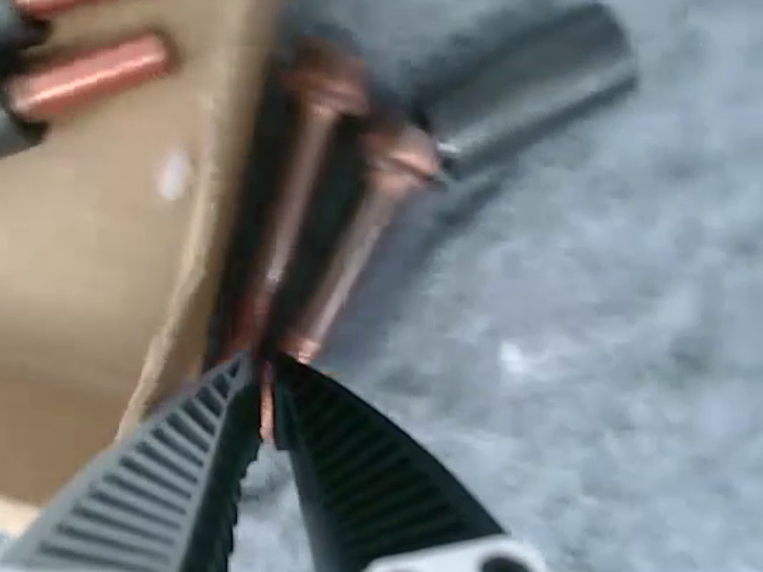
Measured along its longest side, the copper bolt at pixel [45, 93] is about 0.034 m.
From the lens, the copper bolt at pixel [45, 93] is about 0.126 m away.
The distance from the camera to the cardboard box at pixel [45, 279] is 0.144 m.
A string stretched from the copper bolt at pixel [45, 93] to the cardboard box at pixel [45, 279] would measure 0.041 m.
